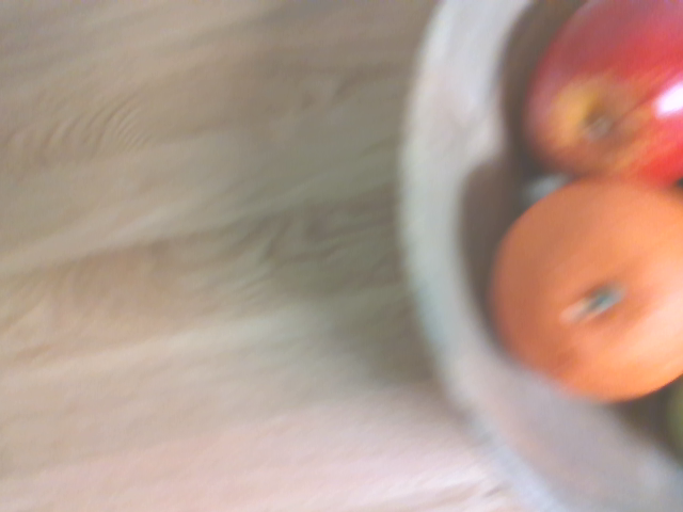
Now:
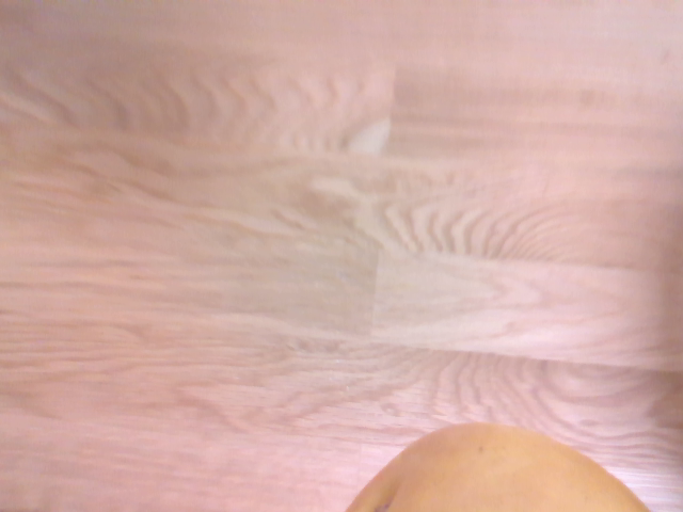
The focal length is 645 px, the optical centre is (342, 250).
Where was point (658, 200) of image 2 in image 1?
[229, 63]
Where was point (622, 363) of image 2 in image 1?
[229, 220]
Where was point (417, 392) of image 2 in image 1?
[42, 307]
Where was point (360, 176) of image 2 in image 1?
out of view
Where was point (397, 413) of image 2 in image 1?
[26, 333]
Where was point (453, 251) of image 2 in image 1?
[50, 169]
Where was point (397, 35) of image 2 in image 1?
out of view
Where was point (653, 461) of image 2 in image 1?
[278, 300]
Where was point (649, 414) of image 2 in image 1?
[264, 258]
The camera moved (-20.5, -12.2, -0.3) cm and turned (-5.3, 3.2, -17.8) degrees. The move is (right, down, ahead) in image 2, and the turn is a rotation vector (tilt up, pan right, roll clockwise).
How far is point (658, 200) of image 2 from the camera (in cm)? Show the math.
In image 1: (229, 63)
Lens distortion: small
With the camera's turn undone = (229, 63) rotated by (5.3, -3.2, 17.8) degrees = (263, -38)
Shift in x = 263 - 658 = -395 px
Pixels from centre = 263 - 342 = -79 px
Depth = (focal length * move right - pixels from centre * move ahead) / shift = (645 * (-20.5) - (-79) * (-0.3)) / (-395) = (-13222.5 - 23.7) / (-395) = -13246.2 / (-395) = 33.5 cm
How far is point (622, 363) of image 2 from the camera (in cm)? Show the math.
In image 1: (229, 220)
Lens distortion: small
With the camera's turn undone = (229, 220) rotated by (5.3, -3.2, 17.8) degrees = (215, 120)
Shift in x = 215 - 622 = -407 px
Pixels from centre = 215 - 342 = -127 px
Depth = (focal length * move right - pixels from centre * move ahead) / shift = (645 * (-20.5) - (-127) * (-0.3)) / (-407) = (-13222.5 - 38.1) / (-407) = -13260.6 / (-407) = 32.6 cm
